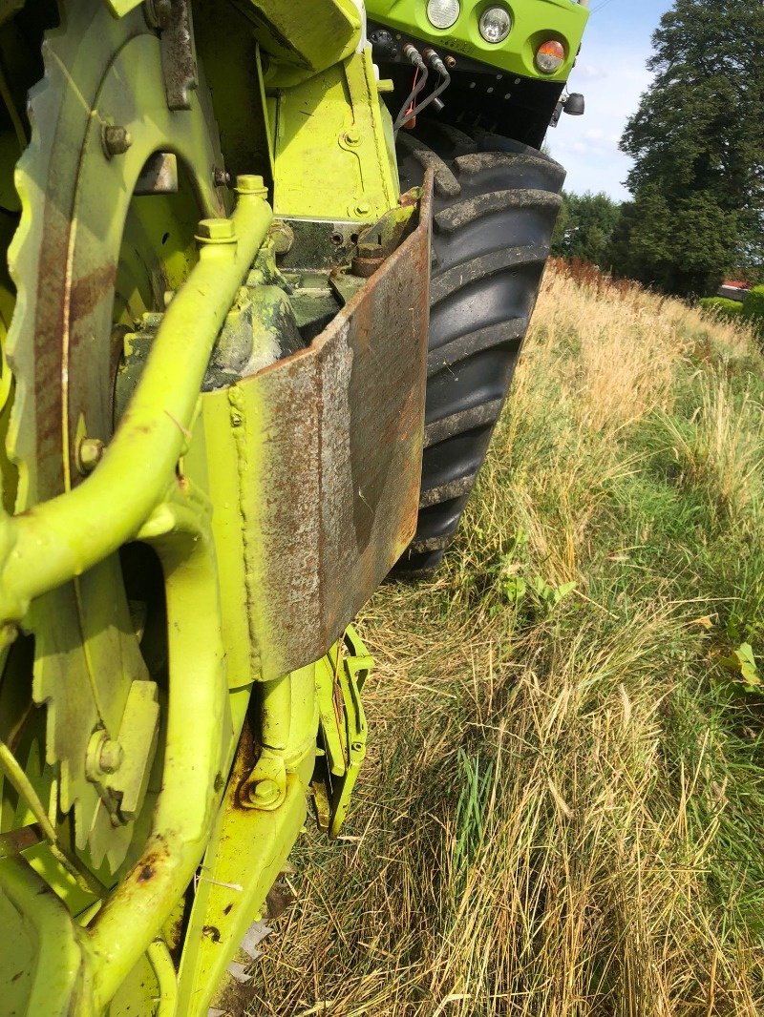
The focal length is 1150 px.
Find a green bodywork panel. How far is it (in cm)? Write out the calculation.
Pixel: (333, 147)
Edge pixels: (333, 217), (335, 65)
Span in the image = sqrt((335 - 333)^2 + (217 - 65)^2) = 152 px
True span: about 30.8 cm
Depth = focal length * true span / span in the image = 1150 * 30.8 / 152 = 233.0 cm
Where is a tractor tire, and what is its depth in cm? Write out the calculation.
Pixel: (474, 304)
Edge pixels: (431, 570), (492, 136)
Span in the image = sqrt((492 - 431)^2 + (570 - 136)^2) = 438 px
True span: about 108.8 cm
Depth = focal length * true span / span in the image = 1150 * 108.8 / 438 = 285.7 cm
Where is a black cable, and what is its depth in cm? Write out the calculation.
Pixel: (416, 87)
Edge pixels: (396, 133), (417, 50)
Span in the image = sqrt((417 - 396)^2 + (133 - 50)^2) = 86 px
True span: about 20.2 cm
Depth = focal length * true span / span in the image = 1150 * 20.2 / 86 = 270.1 cm
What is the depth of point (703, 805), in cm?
268.2
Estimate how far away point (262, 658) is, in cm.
185.0
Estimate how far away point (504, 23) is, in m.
2.790
